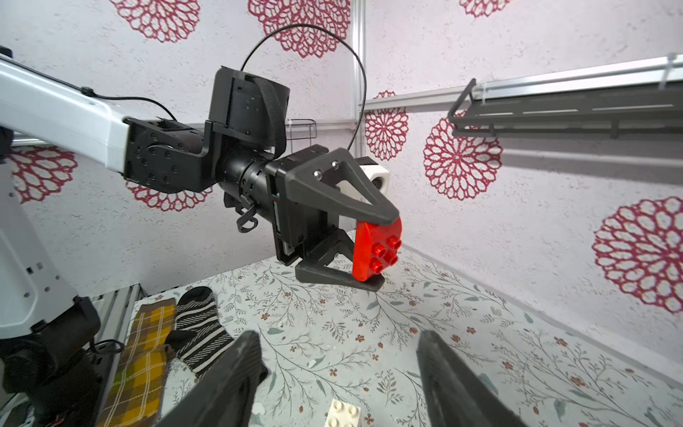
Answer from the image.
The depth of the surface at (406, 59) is 69 centimeters.
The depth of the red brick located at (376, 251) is 18 centimeters.
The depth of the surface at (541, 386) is 35 centimeters.
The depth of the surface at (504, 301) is 52 centimeters.
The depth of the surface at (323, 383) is 38 centimeters.
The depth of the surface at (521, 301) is 54 centimeters.
